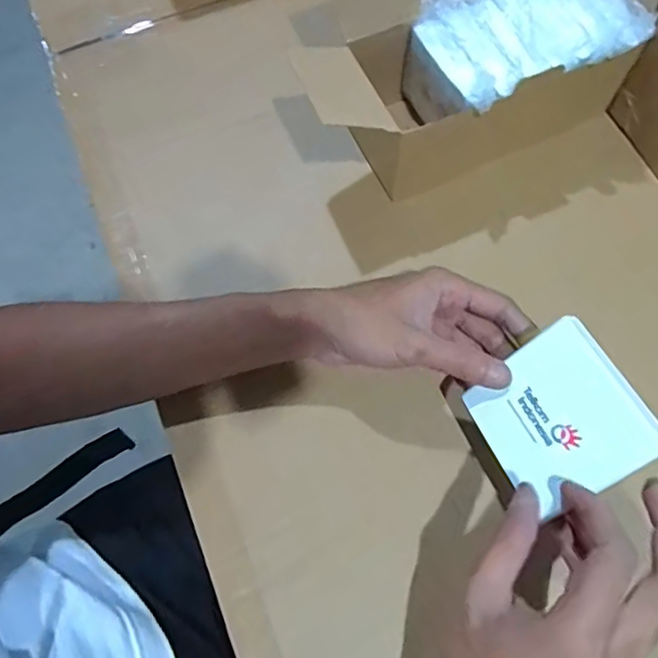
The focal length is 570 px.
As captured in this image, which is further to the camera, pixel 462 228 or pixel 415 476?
pixel 462 228

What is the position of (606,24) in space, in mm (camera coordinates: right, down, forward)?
(202, -222, 377)

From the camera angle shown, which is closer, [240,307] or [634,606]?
[634,606]

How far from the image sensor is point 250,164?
48.2cm

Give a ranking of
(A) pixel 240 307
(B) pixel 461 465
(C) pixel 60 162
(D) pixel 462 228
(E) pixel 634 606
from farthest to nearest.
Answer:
(C) pixel 60 162 > (D) pixel 462 228 > (B) pixel 461 465 > (A) pixel 240 307 > (E) pixel 634 606

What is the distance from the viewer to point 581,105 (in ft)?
1.59

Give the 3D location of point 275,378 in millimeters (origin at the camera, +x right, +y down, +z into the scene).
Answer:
(-38, 33, 416)

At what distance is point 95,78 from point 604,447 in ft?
1.69

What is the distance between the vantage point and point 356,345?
1.187ft

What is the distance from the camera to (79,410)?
39.4cm

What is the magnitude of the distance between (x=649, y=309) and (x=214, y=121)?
1.302ft

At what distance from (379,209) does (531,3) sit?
0.641 ft

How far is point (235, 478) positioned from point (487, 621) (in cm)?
18.6

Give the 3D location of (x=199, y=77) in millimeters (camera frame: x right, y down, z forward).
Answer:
(-122, -236, 510)

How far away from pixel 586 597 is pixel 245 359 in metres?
0.23

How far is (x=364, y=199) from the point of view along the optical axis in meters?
0.46

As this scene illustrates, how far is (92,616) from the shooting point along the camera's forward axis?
432 mm

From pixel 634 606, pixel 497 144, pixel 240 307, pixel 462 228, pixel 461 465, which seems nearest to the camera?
pixel 634 606

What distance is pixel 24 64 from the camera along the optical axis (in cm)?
152.8

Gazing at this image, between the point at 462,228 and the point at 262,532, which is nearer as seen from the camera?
the point at 262,532

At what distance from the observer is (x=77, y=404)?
389 millimetres

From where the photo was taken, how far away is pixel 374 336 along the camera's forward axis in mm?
360

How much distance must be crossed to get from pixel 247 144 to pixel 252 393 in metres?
0.22
